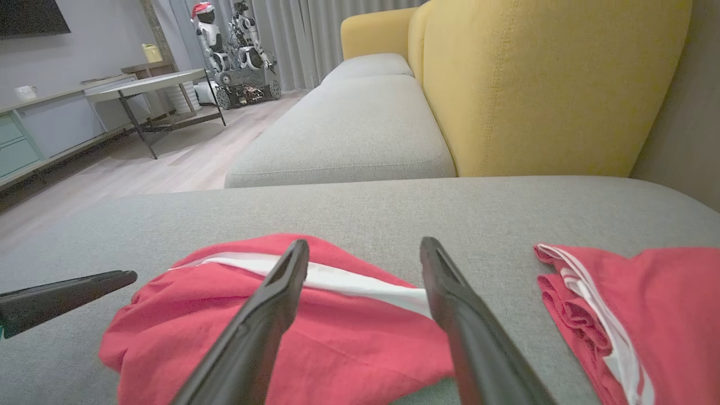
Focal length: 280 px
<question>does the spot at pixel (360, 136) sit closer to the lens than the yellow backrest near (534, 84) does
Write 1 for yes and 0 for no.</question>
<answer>0</answer>
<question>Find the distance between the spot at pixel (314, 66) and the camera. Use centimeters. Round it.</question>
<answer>About 348 centimeters.</answer>
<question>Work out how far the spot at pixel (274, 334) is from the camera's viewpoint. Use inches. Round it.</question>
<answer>About 3 inches.</answer>
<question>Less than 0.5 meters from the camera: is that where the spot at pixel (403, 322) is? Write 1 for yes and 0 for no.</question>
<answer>1</answer>
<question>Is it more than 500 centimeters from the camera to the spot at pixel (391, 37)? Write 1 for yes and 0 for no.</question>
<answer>0</answer>
